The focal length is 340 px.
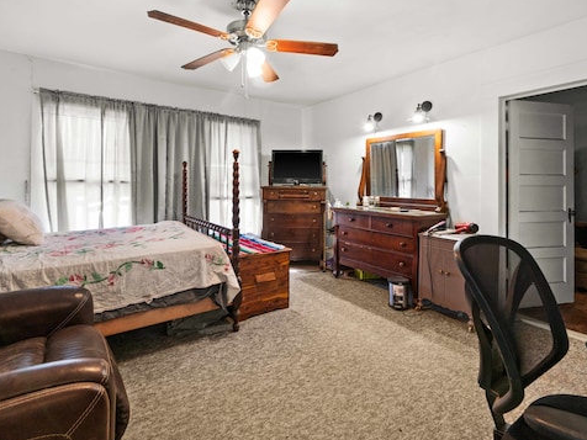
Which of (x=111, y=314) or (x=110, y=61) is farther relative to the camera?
(x=110, y=61)

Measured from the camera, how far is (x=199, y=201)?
15.2ft

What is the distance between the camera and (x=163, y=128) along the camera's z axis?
433 cm

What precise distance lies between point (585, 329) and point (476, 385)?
1578 mm

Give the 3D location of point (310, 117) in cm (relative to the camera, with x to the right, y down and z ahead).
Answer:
(27, -170, 576)

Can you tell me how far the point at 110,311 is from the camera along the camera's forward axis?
2.13m

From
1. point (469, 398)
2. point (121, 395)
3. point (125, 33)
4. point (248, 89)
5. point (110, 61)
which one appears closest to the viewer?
point (121, 395)

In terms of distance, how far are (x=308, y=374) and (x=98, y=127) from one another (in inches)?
143

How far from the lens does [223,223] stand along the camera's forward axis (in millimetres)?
4983

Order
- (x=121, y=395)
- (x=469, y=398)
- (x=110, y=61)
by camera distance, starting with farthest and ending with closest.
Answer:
(x=110, y=61), (x=469, y=398), (x=121, y=395)

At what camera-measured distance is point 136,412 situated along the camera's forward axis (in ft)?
5.73

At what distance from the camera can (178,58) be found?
3605 millimetres

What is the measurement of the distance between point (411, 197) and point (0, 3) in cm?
412

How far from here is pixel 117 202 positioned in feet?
13.4

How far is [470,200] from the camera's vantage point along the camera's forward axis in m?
3.55

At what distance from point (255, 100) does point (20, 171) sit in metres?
3.16

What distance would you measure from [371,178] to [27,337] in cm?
396

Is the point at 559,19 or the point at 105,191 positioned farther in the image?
the point at 105,191

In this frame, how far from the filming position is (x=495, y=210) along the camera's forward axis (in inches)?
131

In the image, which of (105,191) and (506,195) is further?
(105,191)

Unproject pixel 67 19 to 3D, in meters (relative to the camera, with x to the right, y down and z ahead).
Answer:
(-1.83, -1.62, 2.75)

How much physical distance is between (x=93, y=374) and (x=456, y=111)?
3855mm

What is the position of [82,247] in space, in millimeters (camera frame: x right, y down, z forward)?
(-1549, 202, 2445)
